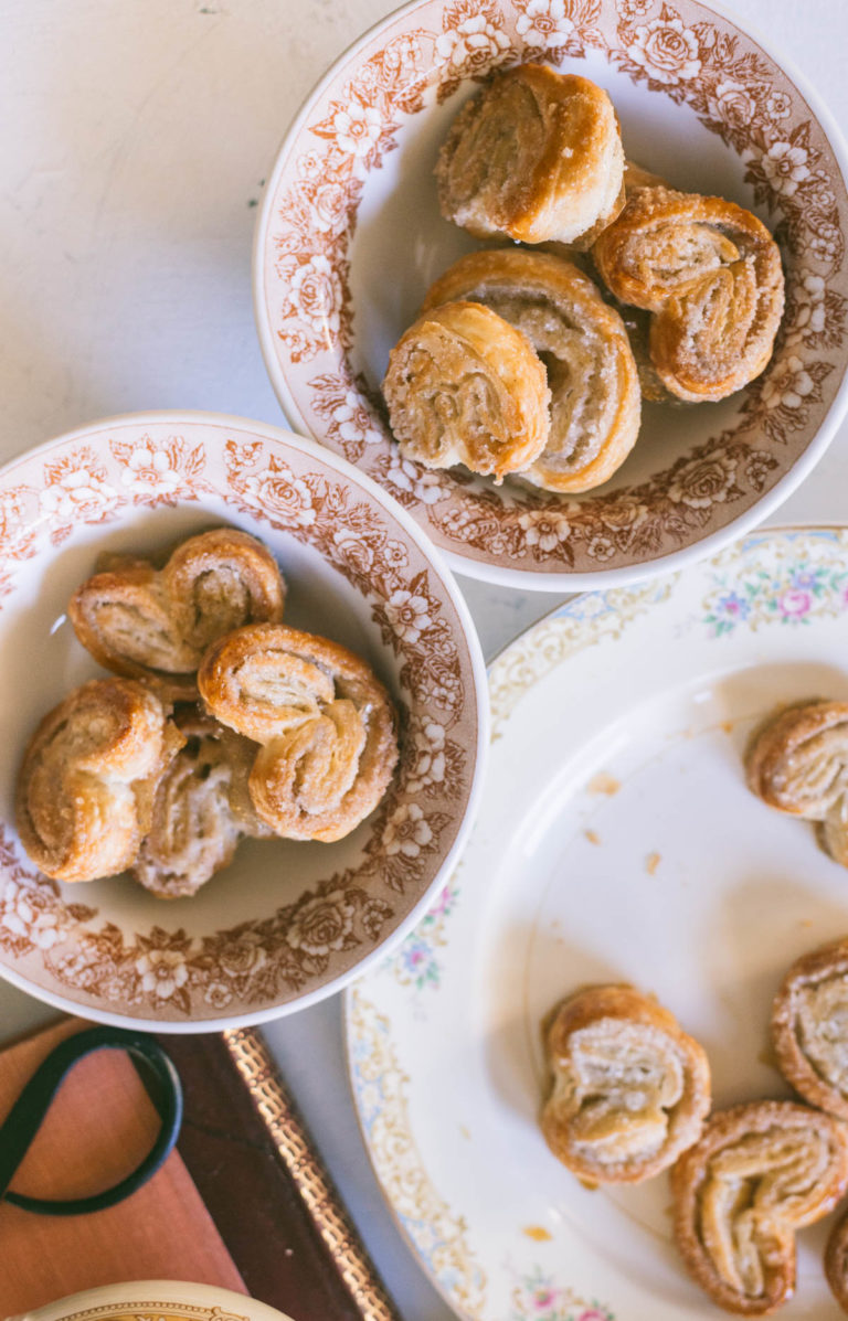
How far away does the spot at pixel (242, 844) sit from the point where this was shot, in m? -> 0.361 m
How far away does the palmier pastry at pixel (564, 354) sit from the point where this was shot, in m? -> 0.332 m
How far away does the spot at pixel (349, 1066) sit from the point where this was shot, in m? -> 0.375 m
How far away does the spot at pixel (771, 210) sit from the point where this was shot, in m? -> 0.335 m
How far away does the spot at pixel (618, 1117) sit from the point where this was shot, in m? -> 0.375 m
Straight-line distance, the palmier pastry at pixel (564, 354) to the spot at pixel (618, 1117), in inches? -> 7.6 in
